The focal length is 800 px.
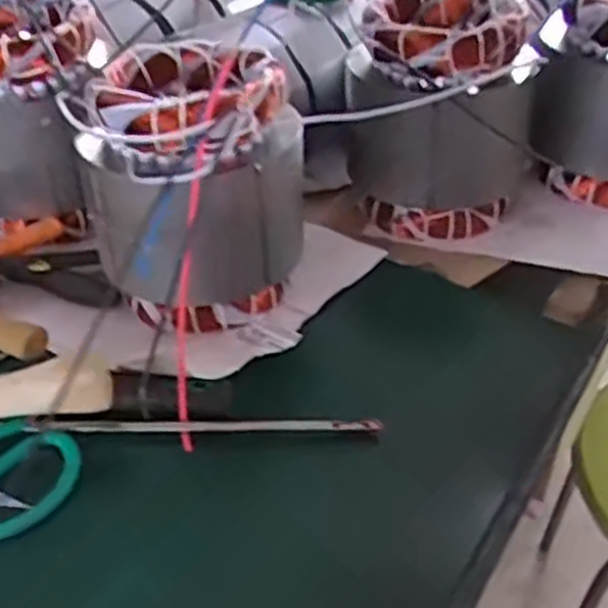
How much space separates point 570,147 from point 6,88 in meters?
0.558

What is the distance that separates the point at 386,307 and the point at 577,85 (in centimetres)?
27.3

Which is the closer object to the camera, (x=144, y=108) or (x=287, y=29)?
(x=144, y=108)

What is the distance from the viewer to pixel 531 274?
26.60 inches

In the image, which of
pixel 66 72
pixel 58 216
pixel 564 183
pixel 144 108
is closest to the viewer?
pixel 144 108

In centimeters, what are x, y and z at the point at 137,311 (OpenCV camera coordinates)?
(-12.9, 0.6, 61.7)

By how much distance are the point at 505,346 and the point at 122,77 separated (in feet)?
1.226

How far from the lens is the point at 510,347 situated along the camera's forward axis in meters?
0.670

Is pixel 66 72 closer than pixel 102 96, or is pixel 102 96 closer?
pixel 102 96

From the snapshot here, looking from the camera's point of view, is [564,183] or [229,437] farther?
[564,183]

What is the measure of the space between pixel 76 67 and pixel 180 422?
0.981ft

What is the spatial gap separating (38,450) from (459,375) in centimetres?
38.6

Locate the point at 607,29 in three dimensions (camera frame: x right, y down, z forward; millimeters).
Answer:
(252, -228, 670)

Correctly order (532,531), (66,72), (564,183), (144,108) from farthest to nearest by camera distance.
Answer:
(532,531)
(564,183)
(66,72)
(144,108)

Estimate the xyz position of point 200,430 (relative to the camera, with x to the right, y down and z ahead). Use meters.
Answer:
(-0.068, 0.083, 0.519)

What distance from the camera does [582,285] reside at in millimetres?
660

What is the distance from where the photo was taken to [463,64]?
0.637 meters

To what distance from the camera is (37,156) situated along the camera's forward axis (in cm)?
66.7

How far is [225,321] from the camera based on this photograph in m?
0.609

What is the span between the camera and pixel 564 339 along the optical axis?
62.6 cm

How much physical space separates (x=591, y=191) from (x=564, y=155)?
11.8 cm

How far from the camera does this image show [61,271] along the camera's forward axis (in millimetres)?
651

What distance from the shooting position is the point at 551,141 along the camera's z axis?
869 millimetres
